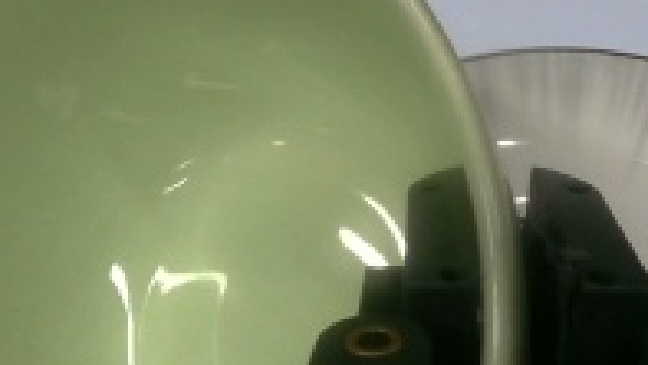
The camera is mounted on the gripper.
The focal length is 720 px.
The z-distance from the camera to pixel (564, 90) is 7.5 in.
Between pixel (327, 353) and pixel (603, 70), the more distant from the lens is pixel (603, 70).
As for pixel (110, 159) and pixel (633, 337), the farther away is pixel (110, 159).
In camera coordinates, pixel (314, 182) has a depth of 6.7 in.
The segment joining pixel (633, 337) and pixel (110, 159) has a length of 5.5 in.
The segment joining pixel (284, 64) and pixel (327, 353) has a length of 4.0 in.
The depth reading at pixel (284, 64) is 6.4 in.
